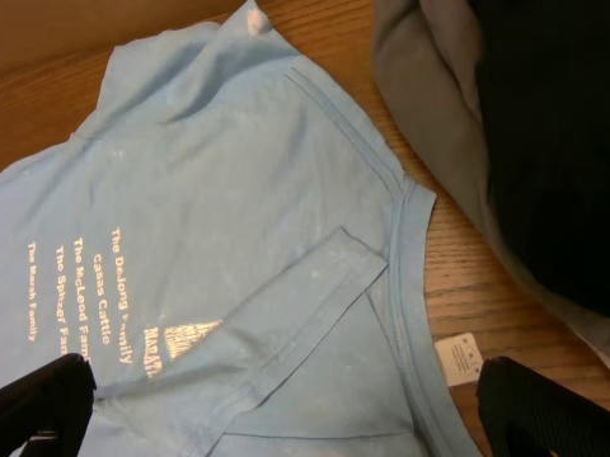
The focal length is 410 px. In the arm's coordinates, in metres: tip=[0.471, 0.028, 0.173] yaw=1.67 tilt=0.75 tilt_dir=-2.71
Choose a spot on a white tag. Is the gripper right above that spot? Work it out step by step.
White tag: pixel (459, 354)
Where the gripper would land: (366, 355)
Offset right in the picture ≈ 0.055 m
Offset up in the picture ≈ 0.002 m
Picture right, in the arm's axes = (cos(yaw), sin(yaw)) = (cos(1.67), sin(1.67)) = (-0.099, 0.995)
Picture up, in the arm's axes = (-sin(yaw), cos(yaw)) = (-0.995, -0.099)
Move = offset right · picture right + offset up · picture up = 0.055 · (-0.099, 0.995) + 0.002 · (-0.995, -0.099) = (-0.007, 0.055) m
Target = tip + move = (0.471, 0.028) + (-0.007, 0.055) = (0.464, 0.083) m
Length of the move = √((-0.007)² + 0.055²) = 0.055 m
Lined up (within 0.02 m)? 0.055 ≥ 0.02, so no
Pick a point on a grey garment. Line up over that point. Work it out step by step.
Grey garment: pixel (442, 131)
Where the gripper would land: (366, 355)
Offset right in the picture ≈ 0.053 m
Offset up in the picture ≈ 0.122 m
Picture right, in the arm's axes = (cos(yaw), sin(yaw)) = (cos(1.67), sin(1.67)) = (-0.099, 0.995)
Picture up, in the arm's axes = (-sin(yaw), cos(yaw)) = (-0.995, -0.099)
Move = offset right · picture right + offset up · picture up = 0.053 · (-0.099, 0.995) + 0.122 · (-0.995, -0.099) = (-0.127, 0.041) m
Target = tip + move = (0.471, 0.028) + (-0.127, 0.041) = (0.344, 0.069) m
Length of the move = √((-0.127)² + 0.041²) = 0.133 m
Lined up before moving (within 0.02 m)? 0.133 ≥ 0.02, so no
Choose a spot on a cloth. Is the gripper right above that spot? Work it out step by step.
Cloth: pixel (191, 248)
Where the gripper would land: (366, 355)
Offset right in the picture ≈ -0.131 m
Offset up in the picture ≈ 0.077 m
Picture right, in the arm's axes = (cos(yaw), sin(yaw)) = (cos(1.67), sin(1.67)) = (-0.099, 0.995)
Picture up, in the arm's axes = (-sin(yaw), cos(yaw)) = (-0.995, -0.099)
Move = offset right · picture right + offset up · picture up = -0.131 · (-0.099, 0.995) + 0.077 · (-0.995, -0.099) = (-0.064, -0.138) m
Target = tip + move = (0.471, 0.028) + (-0.064, -0.138) = (0.407, -0.110) m
Length of the move = √((-0.064)² + (-0.138)²) = 0.152 m
Lined up (within 0.02 m)? 0.152 ≥ 0.02, so no
